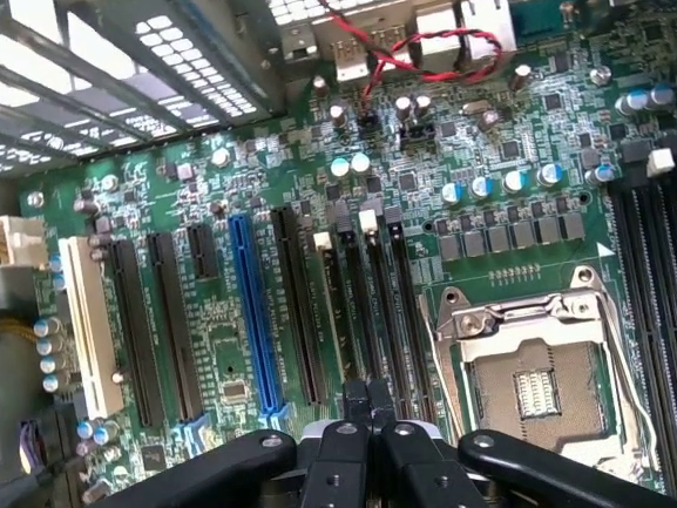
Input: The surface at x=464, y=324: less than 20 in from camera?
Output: Yes.
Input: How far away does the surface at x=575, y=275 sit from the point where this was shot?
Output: Approx. 19.6 cm.
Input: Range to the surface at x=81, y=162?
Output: Approx. 22.7 cm.
